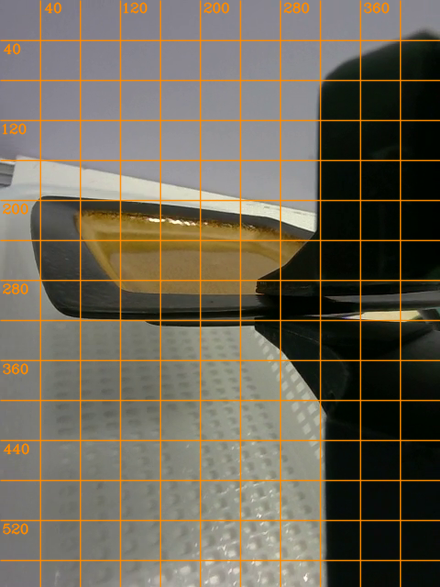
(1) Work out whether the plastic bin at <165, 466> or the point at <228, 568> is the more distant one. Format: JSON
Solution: {"estimate": "plastic bin at <165, 466>"}
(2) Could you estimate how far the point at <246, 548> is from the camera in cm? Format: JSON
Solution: {"estimate_cm": 22.3}
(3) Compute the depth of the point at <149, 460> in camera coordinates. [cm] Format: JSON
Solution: {"estimate_cm": 24.4}
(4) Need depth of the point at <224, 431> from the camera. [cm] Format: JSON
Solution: {"estimate_cm": 28.2}
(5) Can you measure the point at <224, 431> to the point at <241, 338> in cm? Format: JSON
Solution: {"estimate_cm": 10.8}
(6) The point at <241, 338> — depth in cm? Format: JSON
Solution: {"estimate_cm": 36.8}
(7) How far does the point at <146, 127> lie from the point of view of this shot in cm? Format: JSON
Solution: {"estimate_cm": 51.5}
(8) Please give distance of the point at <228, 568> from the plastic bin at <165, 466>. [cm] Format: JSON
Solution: {"estimate_cm": 7.1}
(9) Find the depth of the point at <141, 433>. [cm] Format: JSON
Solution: {"estimate_cm": 25.7}
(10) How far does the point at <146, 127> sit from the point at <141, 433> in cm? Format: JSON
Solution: {"estimate_cm": 42.8}
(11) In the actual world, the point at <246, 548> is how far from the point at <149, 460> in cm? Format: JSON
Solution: {"estimate_cm": 8.2}
